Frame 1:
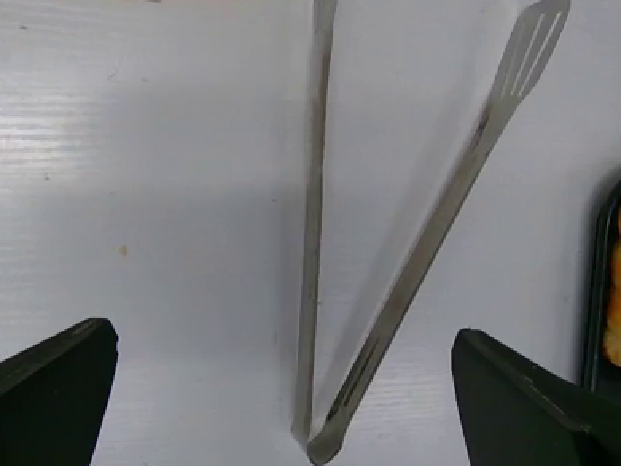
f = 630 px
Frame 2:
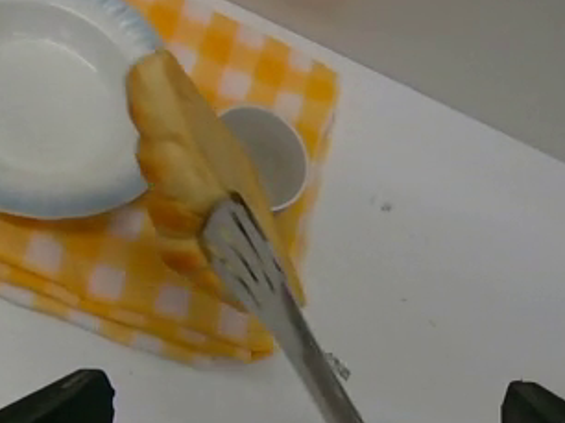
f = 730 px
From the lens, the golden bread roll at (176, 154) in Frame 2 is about 342 millimeters away.
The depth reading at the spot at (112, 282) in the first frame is 302 millimeters.
